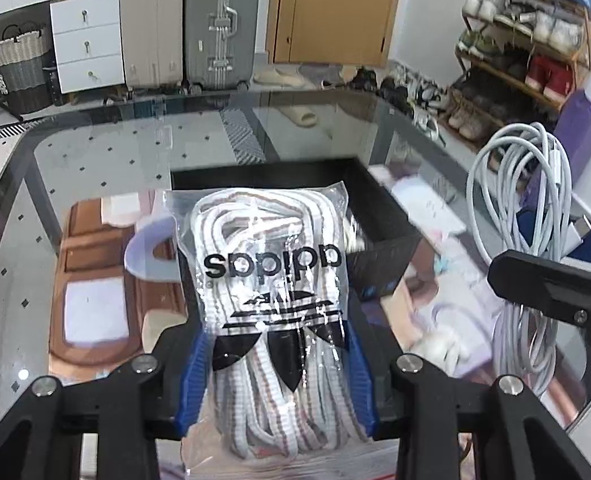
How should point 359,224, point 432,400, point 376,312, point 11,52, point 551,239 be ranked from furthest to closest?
point 11,52, point 359,224, point 376,312, point 551,239, point 432,400

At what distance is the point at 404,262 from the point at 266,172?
140 mm

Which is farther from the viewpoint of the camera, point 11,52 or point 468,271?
point 11,52

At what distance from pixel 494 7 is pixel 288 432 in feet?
5.601

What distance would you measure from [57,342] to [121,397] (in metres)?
0.218

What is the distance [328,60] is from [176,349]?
8.086 ft

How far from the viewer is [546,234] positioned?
109 mm

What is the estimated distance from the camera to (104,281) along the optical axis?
0.268 metres

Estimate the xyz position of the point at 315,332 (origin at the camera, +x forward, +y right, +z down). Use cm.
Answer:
(10.2, 0.6, 2.8)

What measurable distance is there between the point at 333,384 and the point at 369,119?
59.1cm

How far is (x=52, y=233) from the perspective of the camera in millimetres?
313

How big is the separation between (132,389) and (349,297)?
0.073 meters

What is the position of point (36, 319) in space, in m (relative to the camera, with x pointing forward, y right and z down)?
(0.233, -0.219, 0.075)

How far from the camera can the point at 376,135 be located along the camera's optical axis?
55.9 centimetres

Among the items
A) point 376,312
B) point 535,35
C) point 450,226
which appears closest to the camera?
point 376,312

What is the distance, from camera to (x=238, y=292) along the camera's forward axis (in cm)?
10.3

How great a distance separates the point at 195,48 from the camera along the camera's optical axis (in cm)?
140.6

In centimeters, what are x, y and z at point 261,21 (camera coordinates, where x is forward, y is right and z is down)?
(183.2, -19.8, -134.2)

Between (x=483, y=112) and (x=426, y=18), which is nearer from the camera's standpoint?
(x=483, y=112)

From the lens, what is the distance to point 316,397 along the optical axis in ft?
0.320

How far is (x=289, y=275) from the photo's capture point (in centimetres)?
10.8

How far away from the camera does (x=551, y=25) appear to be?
88.5 cm

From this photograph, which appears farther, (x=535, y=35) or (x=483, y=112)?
(x=483, y=112)
